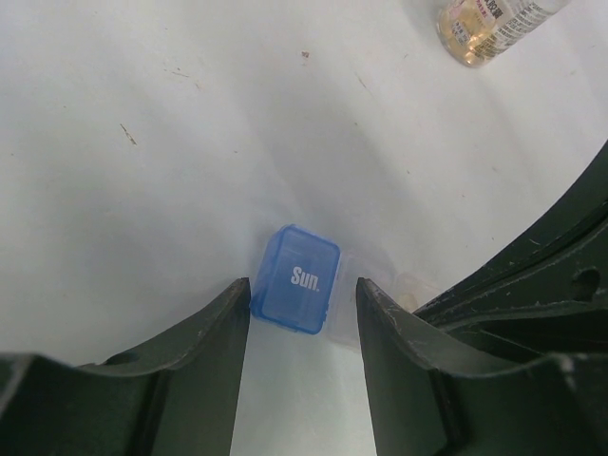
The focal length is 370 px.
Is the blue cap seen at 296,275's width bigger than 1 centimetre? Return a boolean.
True

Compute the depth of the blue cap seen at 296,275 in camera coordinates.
15 centimetres.

